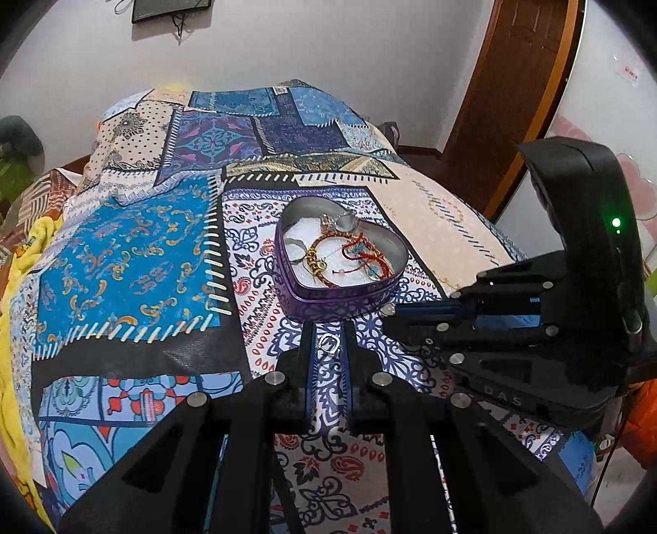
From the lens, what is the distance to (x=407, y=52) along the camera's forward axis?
1.177 metres

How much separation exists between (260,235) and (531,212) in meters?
1.187

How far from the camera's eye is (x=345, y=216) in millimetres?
194

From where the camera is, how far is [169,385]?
4.45 inches

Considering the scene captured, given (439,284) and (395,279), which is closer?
(395,279)

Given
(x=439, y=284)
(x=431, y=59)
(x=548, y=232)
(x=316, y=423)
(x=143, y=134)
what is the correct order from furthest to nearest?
(x=431, y=59) > (x=548, y=232) > (x=143, y=134) > (x=439, y=284) > (x=316, y=423)

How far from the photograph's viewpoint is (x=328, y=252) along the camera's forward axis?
18.0 centimetres

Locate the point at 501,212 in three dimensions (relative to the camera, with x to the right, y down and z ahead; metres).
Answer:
(0.869, -0.272, 1.042)

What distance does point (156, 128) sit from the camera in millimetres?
389

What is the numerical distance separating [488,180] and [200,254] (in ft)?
6.208

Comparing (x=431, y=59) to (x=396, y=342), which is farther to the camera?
(x=431, y=59)

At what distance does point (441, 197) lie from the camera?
0.335 m

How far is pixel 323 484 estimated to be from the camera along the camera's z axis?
9.8cm

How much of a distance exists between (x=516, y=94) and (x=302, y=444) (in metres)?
2.046

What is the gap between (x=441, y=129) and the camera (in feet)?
6.022

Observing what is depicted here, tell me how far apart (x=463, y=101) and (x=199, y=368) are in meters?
2.302

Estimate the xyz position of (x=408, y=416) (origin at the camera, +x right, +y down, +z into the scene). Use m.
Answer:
(0.023, 0.043, 0.061)

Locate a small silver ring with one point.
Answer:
(328,344)
